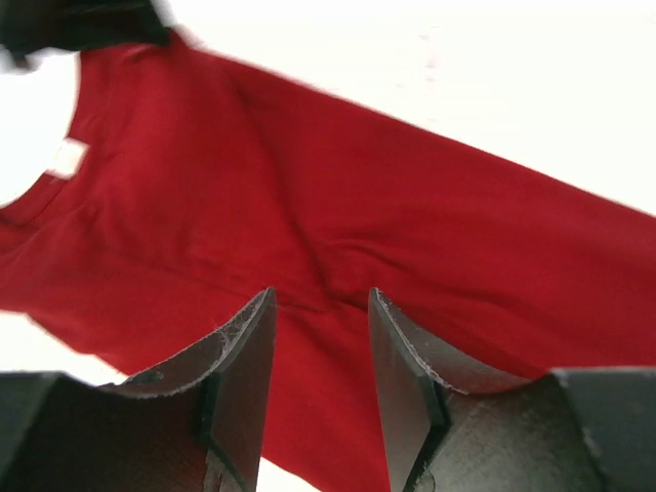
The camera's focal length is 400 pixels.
From the end effector fingertips to the red cloth at (229, 181) it is 0.16 m.
